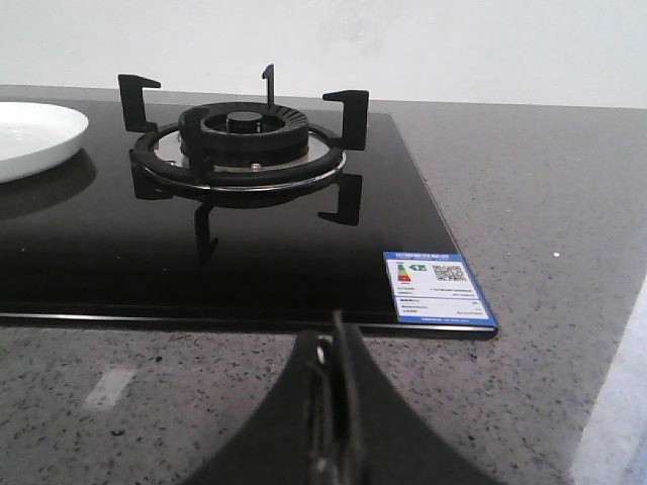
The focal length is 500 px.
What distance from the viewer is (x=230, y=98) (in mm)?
657

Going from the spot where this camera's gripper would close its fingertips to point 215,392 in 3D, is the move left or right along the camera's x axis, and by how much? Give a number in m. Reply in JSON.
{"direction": "left", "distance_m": 0.044}

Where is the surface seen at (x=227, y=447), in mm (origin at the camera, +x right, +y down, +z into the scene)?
(-13, 30, 70)

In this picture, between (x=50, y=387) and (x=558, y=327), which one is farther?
(x=558, y=327)

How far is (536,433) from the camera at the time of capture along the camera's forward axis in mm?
188

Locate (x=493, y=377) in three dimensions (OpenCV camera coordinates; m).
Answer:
(0.074, 0.062, 0.213)

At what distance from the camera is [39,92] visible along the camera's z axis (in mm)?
630

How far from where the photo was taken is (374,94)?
682 mm

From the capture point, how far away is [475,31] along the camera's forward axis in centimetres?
64.7

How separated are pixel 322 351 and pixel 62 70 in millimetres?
697

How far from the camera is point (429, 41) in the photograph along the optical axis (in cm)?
65.2

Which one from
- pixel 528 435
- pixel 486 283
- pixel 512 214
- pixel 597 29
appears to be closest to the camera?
pixel 528 435

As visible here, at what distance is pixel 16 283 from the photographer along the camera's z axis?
0.249 m

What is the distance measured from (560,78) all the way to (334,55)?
0.308 m

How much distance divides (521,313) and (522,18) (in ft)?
1.705

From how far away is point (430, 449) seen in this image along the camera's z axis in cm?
6.8

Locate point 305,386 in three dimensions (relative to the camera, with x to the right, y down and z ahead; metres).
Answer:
(-0.002, 0.027, 0.086)

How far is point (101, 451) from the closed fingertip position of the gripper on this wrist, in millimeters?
106

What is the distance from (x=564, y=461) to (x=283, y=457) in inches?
6.02

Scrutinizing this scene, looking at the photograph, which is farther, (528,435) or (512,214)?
(512,214)

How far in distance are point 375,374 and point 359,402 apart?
10 millimetres

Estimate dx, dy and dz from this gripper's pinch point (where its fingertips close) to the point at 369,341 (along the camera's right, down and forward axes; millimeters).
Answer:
(20, 19, 112)

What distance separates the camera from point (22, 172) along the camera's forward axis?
353 mm

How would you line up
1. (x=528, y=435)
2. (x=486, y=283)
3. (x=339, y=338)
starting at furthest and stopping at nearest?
(x=486, y=283)
(x=528, y=435)
(x=339, y=338)

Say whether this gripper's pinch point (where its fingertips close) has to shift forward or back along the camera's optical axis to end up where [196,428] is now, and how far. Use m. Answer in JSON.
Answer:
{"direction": "forward", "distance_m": 0.066}

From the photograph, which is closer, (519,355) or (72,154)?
(519,355)

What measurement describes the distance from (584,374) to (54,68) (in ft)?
2.286
